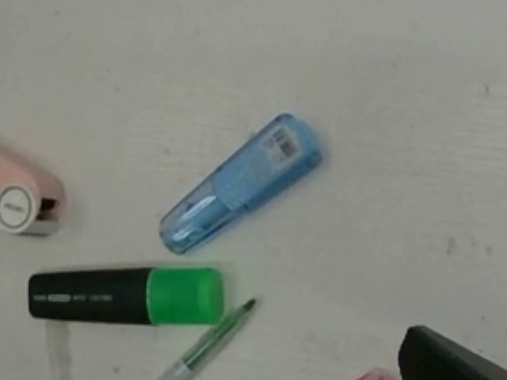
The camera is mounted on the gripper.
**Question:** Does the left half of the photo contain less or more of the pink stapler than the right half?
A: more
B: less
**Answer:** A

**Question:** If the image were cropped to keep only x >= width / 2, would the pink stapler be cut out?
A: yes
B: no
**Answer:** A

